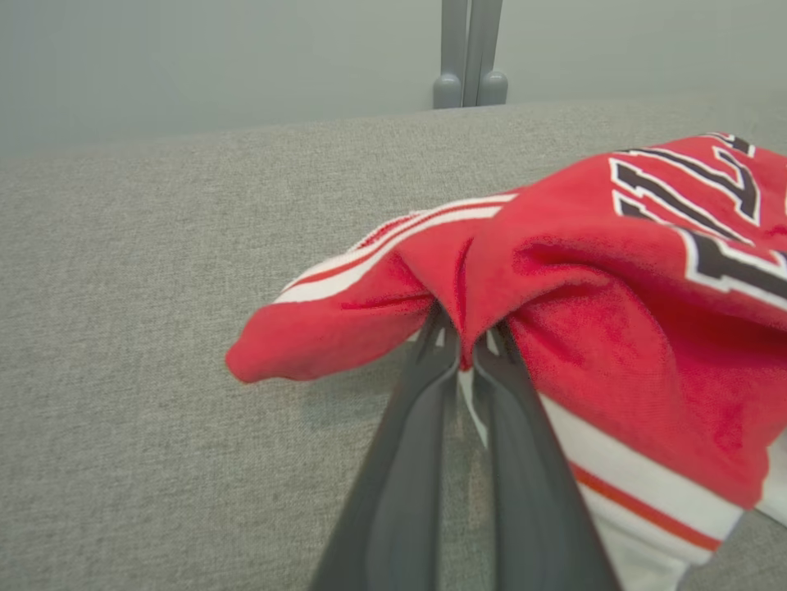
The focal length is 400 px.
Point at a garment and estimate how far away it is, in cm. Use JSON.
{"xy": [733, 288], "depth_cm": 8.6}
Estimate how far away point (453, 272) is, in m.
0.093
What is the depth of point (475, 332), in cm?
8.7
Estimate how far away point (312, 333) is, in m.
0.110
